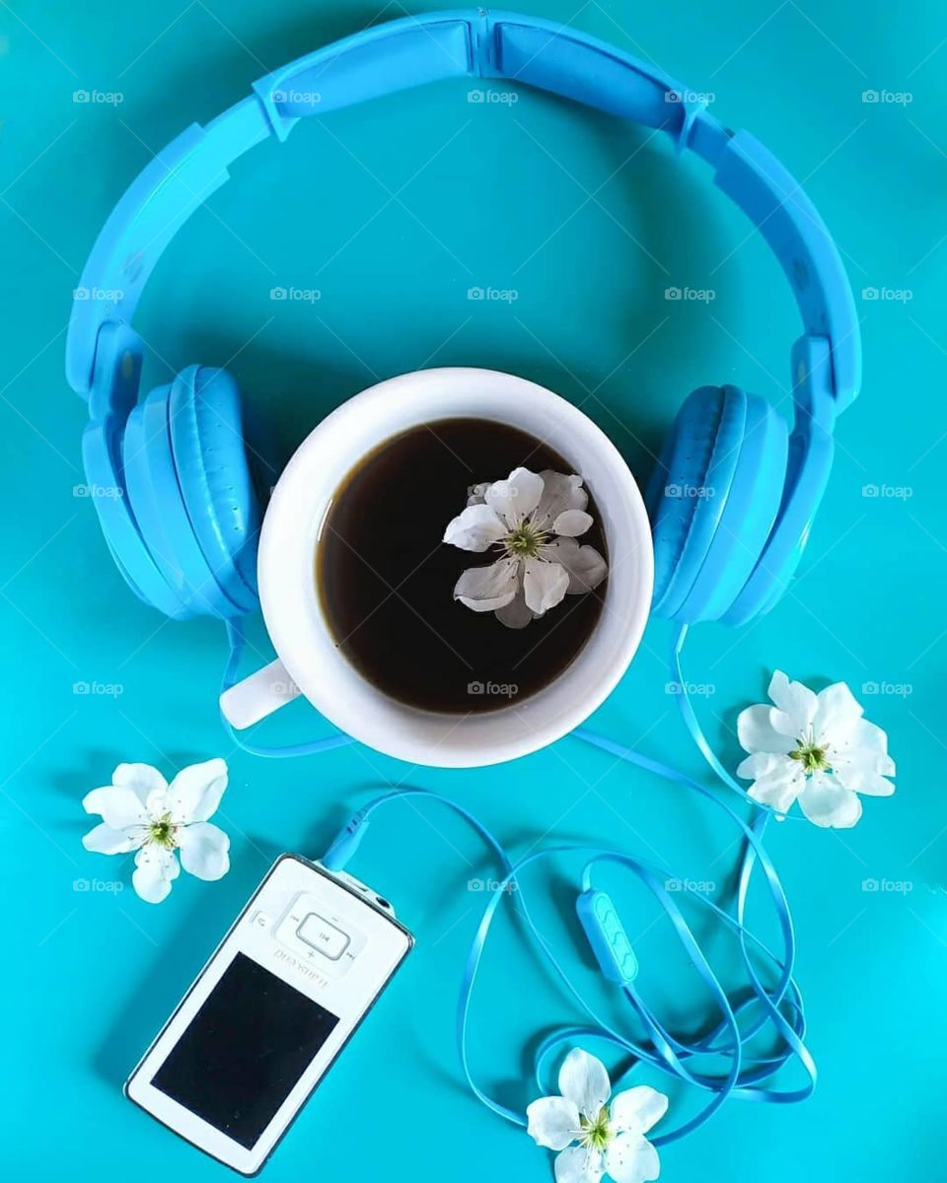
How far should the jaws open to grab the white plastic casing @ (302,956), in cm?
4.1 cm
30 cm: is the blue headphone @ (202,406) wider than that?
No
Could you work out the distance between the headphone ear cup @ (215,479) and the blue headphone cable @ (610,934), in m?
0.153 m
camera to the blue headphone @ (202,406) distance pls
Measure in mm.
284 mm
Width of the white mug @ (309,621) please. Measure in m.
0.084 m
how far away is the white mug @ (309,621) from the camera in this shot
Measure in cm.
27.8 cm
